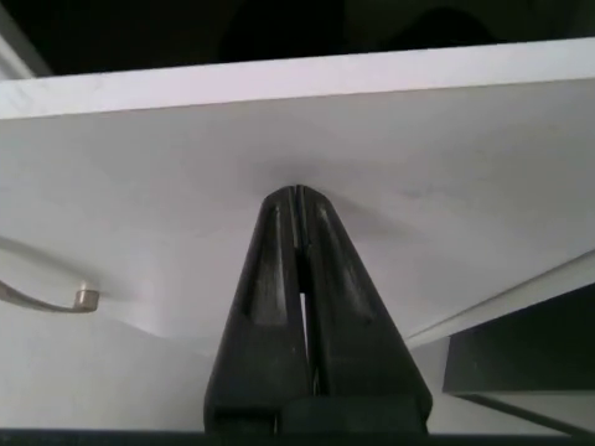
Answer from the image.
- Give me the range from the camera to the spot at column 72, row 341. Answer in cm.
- Approx. 89.7 cm.
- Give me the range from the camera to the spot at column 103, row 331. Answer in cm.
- Approx. 90.1 cm.
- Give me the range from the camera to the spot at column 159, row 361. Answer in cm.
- Approx. 88.2 cm.
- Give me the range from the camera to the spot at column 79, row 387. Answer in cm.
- Approx. 87.1 cm.
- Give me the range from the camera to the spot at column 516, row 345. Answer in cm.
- Approx. 60.9 cm.
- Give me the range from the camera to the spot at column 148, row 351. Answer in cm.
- Approx. 88.8 cm.
